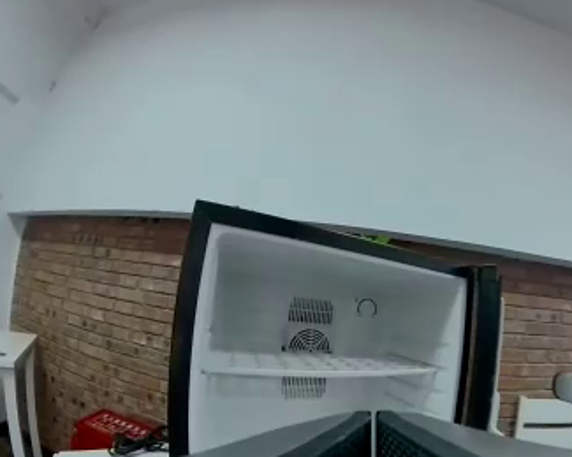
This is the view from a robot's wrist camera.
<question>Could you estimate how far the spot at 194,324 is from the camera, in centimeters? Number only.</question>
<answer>25.6</answer>
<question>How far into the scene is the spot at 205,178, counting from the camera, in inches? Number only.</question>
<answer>42.4</answer>
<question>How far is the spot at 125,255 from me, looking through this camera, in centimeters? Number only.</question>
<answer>123.8</answer>
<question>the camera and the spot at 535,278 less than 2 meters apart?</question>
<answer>Yes.</answer>
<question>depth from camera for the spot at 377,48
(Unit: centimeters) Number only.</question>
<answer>112.7</answer>
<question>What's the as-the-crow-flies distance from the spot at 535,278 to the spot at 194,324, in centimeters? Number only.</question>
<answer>120.3</answer>
